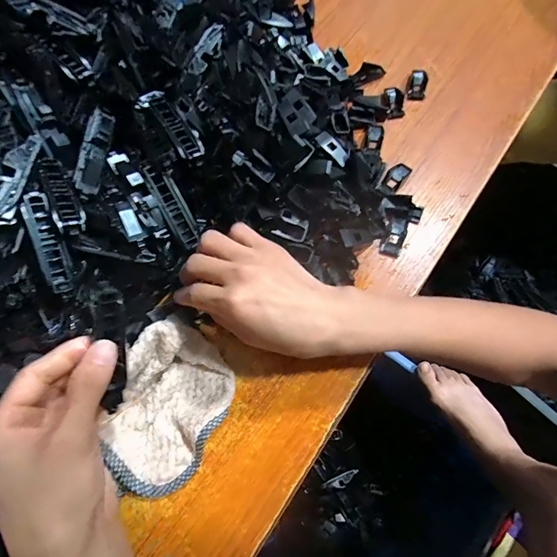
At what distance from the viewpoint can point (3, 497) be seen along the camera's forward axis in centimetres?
16.4

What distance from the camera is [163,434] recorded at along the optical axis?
0.28 meters

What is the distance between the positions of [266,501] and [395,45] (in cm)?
51.1

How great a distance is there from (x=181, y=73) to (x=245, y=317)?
0.807 feet

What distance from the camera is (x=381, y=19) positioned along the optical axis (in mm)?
442

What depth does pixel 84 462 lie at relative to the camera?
0.17m

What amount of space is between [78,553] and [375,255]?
29.1 centimetres

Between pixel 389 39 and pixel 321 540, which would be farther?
pixel 321 540

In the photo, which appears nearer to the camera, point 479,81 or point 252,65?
point 252,65

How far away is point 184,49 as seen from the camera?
12.95 inches

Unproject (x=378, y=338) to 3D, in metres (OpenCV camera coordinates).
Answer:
(0.071, 0.043, 0.246)

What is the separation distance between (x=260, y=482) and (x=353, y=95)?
1.286ft

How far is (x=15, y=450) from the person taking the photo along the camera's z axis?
17.2 centimetres

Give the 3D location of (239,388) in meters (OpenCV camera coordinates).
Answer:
(-0.033, 0.093, 0.294)

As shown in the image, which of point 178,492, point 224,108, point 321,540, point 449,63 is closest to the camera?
point 178,492

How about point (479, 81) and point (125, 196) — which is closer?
point (125, 196)

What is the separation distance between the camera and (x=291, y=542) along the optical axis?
0.68 m

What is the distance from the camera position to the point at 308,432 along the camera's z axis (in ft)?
0.91

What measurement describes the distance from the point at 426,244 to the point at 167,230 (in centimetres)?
23.7

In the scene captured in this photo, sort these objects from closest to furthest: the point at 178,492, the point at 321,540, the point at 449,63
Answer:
the point at 178,492
the point at 449,63
the point at 321,540

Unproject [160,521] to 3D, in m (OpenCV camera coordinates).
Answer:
(-0.088, 0.183, 0.261)

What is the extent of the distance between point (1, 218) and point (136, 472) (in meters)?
0.21

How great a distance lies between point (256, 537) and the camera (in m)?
0.26
